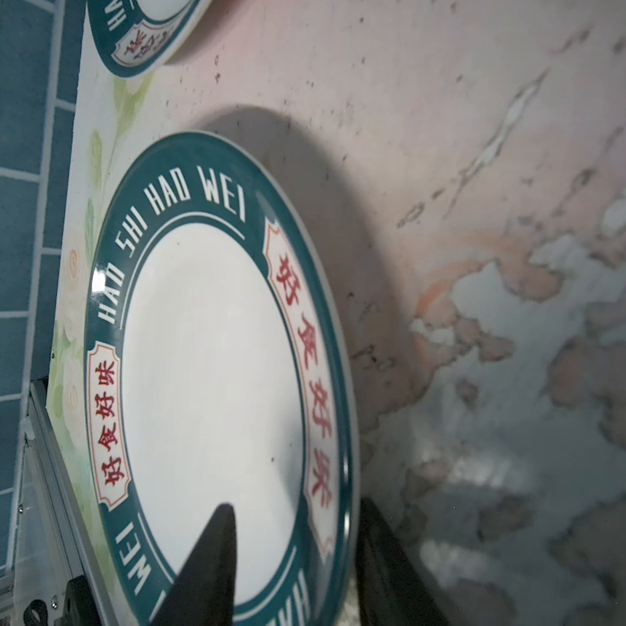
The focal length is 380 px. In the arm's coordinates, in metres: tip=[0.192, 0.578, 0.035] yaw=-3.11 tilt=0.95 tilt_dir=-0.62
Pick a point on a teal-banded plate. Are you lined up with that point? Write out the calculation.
Teal-banded plate: at (209, 374)
Spot straight below the gripper: (304, 512)
Error right in the picture ≈ -0.053 m
Error up in the picture ≈ 0.029 m
Picture right, in the arm's axes = (cos(yaw), sin(yaw)) = (cos(-3.11), sin(-3.11)) = (-1.000, -0.032)
Picture up, in the arm's axes = (-sin(yaw), cos(yaw)) = (0.032, -1.000)
Move = error right × picture right + error up × picture up = -0.053 × (-1.000, -0.032) + 0.029 × (0.032, -1.000) = (0.054, -0.027) m
Target = tip + move = (0.192, 0.578) + (0.054, -0.027) = (0.246, 0.551) m
Distance to move = √(0.054² + (-0.027)²) = 0.060 m
Lined up (within 0.02 m)? 0.060 ≥ 0.02, so no
